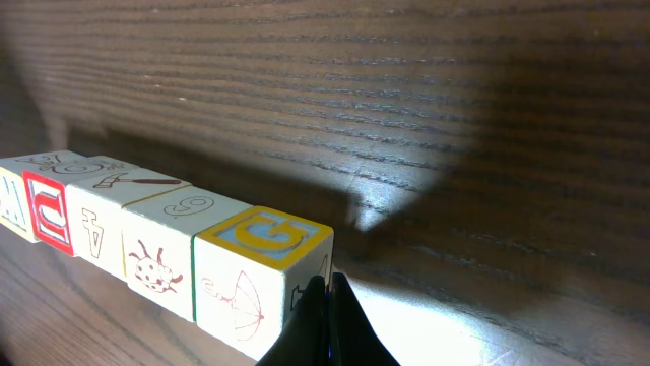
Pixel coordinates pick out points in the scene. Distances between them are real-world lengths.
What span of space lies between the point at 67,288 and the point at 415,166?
8.94 inches

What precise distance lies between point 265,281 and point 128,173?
8.4 cm

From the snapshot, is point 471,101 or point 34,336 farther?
point 34,336

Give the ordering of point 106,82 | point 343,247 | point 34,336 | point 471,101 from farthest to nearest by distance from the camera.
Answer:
point 34,336 → point 106,82 → point 343,247 → point 471,101

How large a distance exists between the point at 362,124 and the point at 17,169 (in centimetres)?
13.3

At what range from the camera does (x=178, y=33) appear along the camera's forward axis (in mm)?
113

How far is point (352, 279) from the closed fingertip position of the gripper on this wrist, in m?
0.014

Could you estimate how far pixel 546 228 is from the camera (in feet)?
0.250

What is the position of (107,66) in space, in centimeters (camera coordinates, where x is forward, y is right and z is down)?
(13.5, -8.9, -4.8)

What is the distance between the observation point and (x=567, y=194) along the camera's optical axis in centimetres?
7.3

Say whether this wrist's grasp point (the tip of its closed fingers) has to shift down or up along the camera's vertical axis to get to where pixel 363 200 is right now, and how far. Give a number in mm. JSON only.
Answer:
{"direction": "up", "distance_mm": 29}

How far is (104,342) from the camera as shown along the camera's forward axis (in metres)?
0.195

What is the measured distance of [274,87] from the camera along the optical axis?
0.101m

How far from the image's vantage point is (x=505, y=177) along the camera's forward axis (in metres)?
0.078

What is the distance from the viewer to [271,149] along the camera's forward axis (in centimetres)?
10.6

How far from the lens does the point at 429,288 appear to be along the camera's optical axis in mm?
93

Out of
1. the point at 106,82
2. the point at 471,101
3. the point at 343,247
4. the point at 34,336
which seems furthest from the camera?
the point at 34,336

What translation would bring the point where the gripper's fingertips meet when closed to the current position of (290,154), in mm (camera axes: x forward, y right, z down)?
(9, -9, -43)

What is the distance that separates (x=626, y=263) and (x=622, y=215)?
0.44 inches

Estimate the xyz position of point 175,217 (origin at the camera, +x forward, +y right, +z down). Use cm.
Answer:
(9.6, -4.3, 1.0)

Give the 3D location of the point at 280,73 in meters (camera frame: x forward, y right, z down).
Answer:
(0.098, -0.012, -0.032)

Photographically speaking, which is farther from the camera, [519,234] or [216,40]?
[216,40]

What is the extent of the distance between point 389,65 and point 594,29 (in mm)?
41

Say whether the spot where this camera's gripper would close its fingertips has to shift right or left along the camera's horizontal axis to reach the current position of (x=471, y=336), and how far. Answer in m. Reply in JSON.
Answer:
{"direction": "right", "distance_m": 0.042}

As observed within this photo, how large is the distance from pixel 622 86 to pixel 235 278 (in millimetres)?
93

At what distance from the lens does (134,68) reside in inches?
5.03

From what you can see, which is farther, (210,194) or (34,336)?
(34,336)
